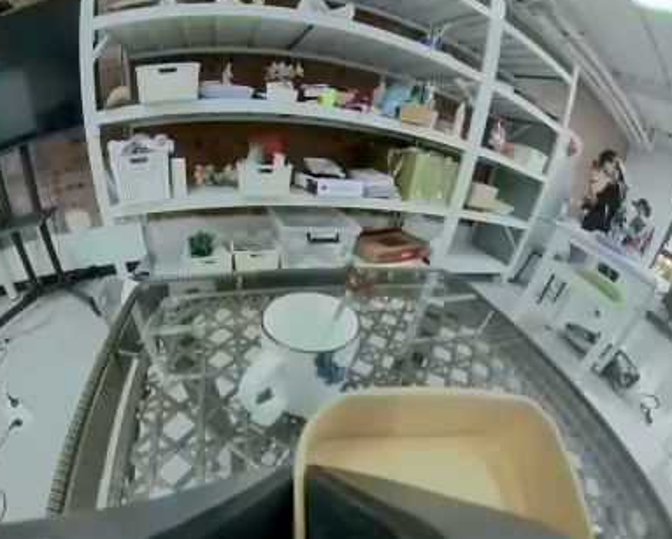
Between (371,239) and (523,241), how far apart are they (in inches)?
58.21

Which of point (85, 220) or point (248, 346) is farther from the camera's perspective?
point (85, 220)

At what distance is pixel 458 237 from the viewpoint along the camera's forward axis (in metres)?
2.715

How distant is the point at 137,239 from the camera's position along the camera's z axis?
1601mm

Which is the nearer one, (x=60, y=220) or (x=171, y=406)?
(x=171, y=406)

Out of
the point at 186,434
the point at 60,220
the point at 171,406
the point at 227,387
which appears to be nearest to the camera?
the point at 186,434

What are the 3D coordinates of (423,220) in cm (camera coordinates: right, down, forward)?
(79.6, -46.0, 246.8)

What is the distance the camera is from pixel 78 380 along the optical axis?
80.7 cm

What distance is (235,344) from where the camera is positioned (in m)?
0.301

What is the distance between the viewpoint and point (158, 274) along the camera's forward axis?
1.252m

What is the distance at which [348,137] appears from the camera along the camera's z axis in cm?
192.3

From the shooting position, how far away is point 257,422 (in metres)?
0.212

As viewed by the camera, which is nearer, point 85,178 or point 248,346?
point 248,346

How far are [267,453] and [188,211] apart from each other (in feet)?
6.111

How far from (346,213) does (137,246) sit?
1588 mm

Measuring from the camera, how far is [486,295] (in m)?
2.132

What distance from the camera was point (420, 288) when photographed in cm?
50.9

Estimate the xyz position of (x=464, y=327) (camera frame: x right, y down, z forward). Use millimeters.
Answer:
(210, 86, 413)

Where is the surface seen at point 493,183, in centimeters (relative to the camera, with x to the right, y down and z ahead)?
(155.4, -89.7, 254.1)

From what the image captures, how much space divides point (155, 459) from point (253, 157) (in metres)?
1.234

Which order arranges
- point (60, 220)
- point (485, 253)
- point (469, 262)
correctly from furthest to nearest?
point (485, 253)
point (469, 262)
point (60, 220)

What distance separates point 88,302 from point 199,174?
0.973 m

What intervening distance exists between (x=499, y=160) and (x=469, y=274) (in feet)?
3.475
